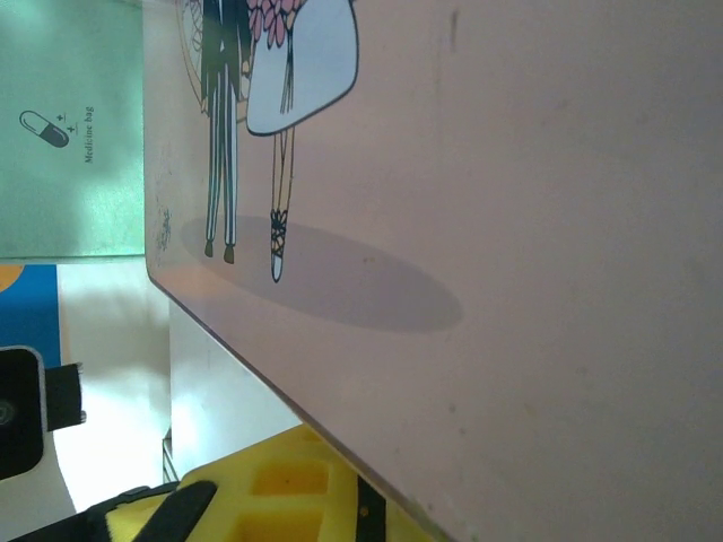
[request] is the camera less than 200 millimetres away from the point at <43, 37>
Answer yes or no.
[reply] No.
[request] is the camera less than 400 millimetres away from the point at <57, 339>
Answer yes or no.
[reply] No.
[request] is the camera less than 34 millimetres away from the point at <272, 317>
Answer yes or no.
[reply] No.
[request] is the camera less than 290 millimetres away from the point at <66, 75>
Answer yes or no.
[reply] No.
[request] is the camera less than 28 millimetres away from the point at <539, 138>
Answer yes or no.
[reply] No.
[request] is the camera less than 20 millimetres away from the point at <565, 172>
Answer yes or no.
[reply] No.
